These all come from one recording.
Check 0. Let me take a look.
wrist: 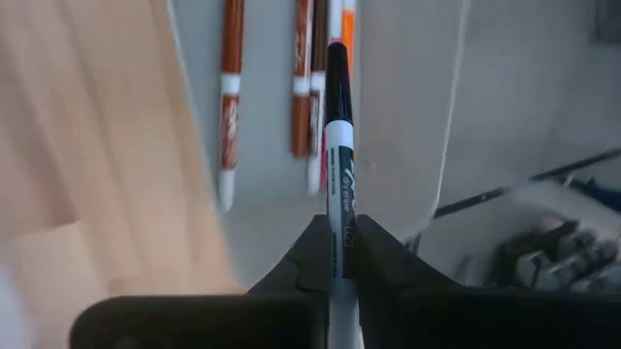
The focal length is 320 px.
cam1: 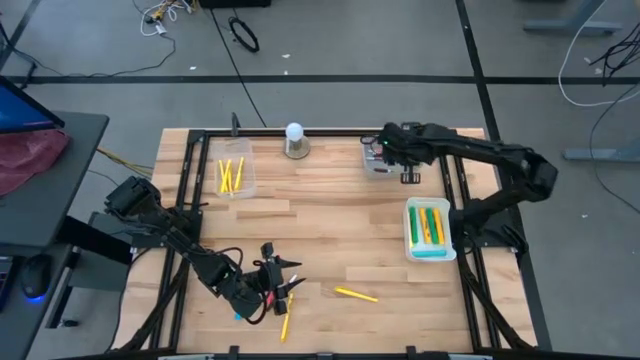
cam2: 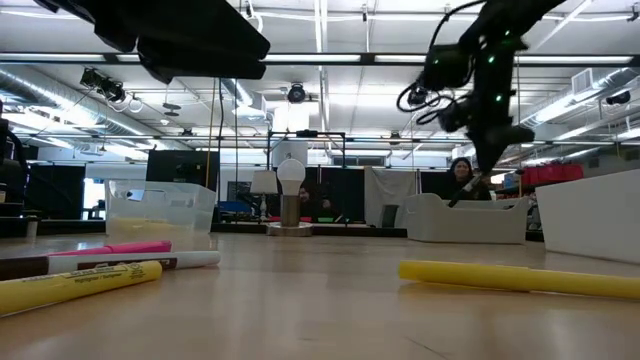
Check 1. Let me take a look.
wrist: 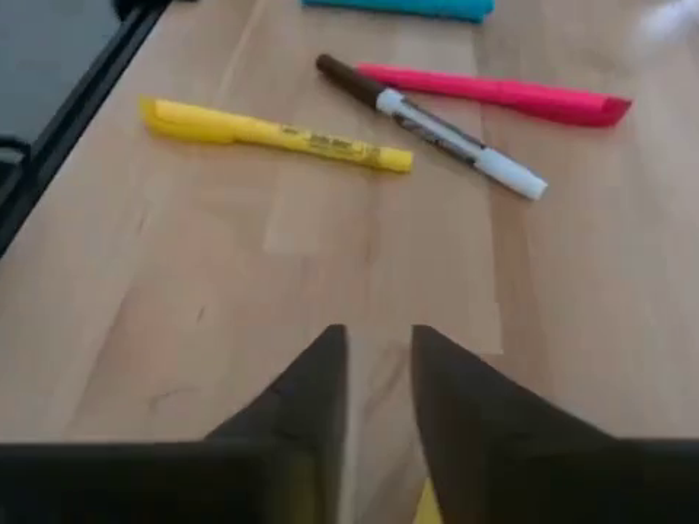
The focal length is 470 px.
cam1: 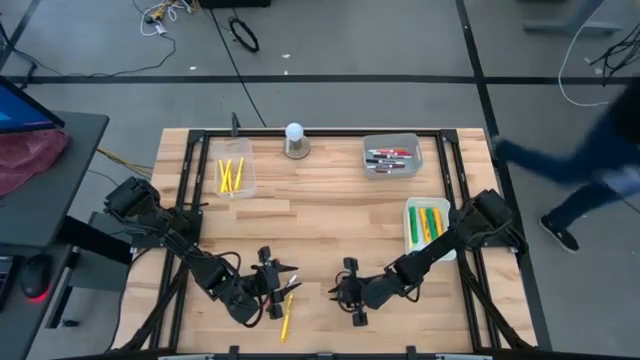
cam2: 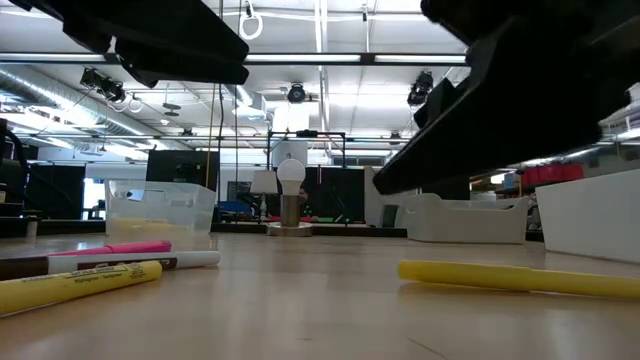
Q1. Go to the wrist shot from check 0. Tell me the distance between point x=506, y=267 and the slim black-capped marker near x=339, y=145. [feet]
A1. 10 ft

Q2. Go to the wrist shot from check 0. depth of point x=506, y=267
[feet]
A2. 8 ft from the camera.

